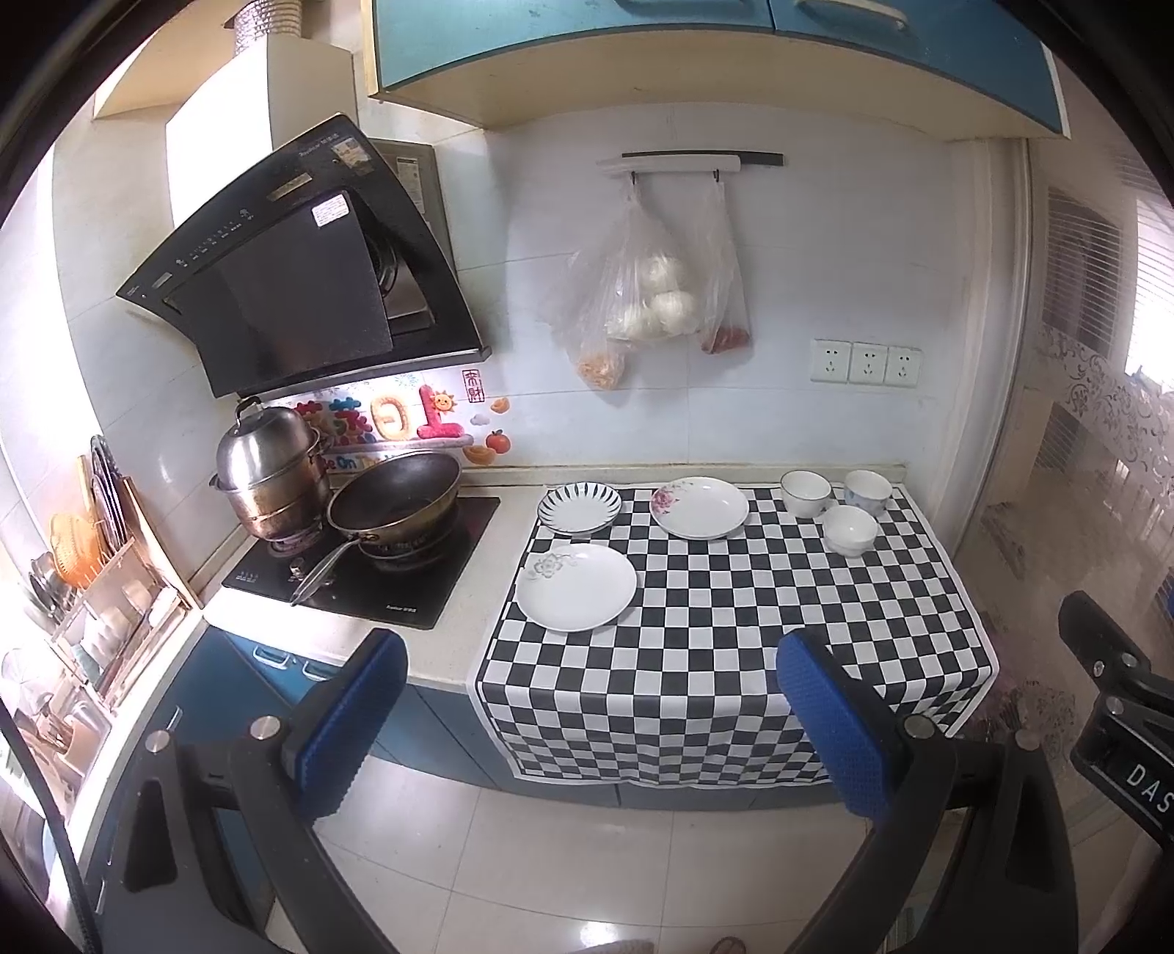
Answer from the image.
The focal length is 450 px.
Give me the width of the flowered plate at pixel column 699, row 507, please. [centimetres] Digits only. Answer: 21.3
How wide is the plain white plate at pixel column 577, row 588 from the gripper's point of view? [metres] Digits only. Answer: 0.221
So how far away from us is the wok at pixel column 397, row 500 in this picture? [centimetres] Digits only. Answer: 94.2
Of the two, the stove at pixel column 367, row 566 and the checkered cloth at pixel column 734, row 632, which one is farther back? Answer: stove
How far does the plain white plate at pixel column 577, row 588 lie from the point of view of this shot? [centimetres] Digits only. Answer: 79.8
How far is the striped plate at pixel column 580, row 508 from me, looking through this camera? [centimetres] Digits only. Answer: 99.6
